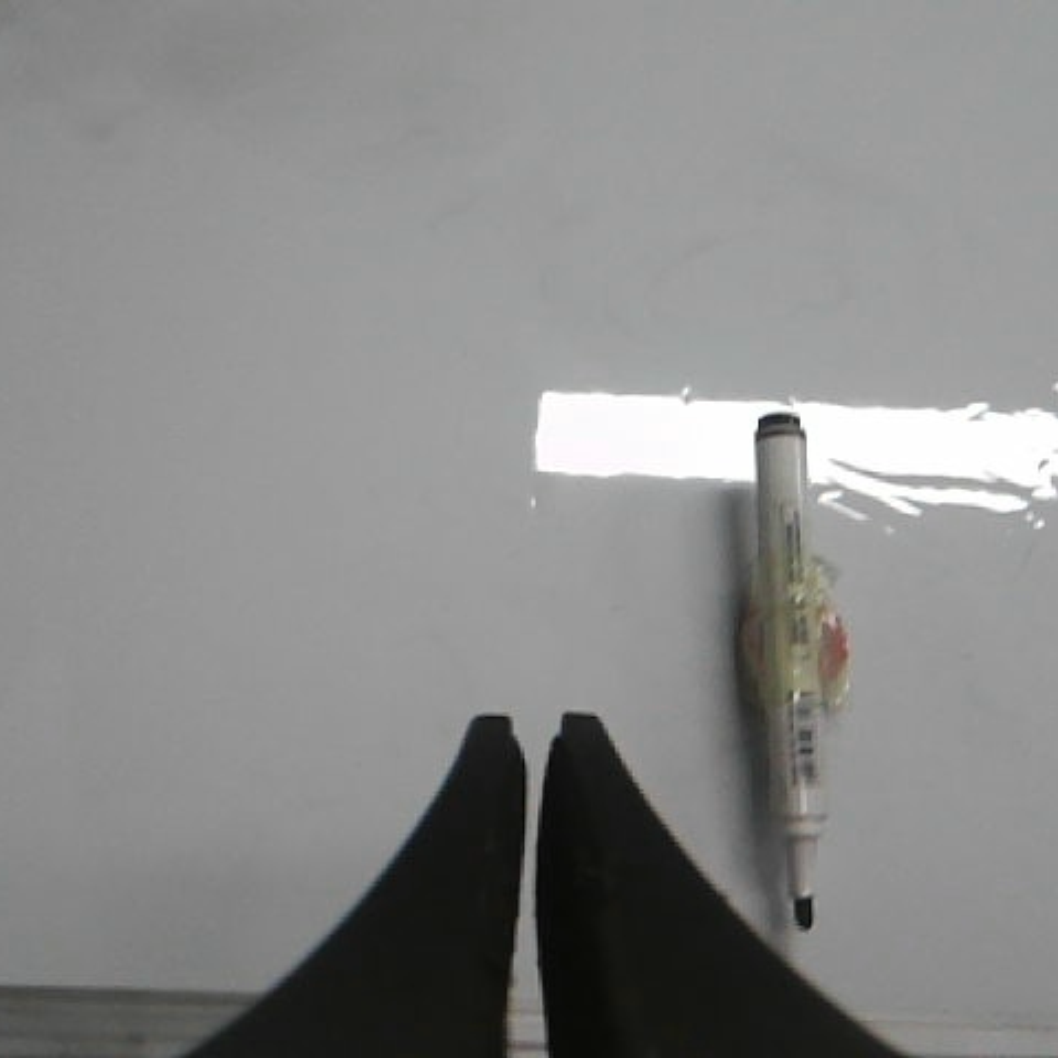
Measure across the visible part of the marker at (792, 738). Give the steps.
Real span ~ 14.1 cm
Edges: (772, 415), (804, 928)
Span in the image = sqrt((804 - 772)**2 + (928 - 415)**2) = 514 px
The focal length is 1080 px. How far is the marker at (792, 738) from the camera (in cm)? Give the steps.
Depth = focal length * real span / span in the image = 1080 * 14.1 / 514 = 29.6 cm
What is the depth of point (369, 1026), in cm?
6.3
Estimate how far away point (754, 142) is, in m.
0.398
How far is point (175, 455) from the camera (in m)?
0.332
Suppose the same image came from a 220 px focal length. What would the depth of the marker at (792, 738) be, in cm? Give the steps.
Depth = focal length * real span / span in the image = 220 * 14.1 / 514 = 6.0 cm
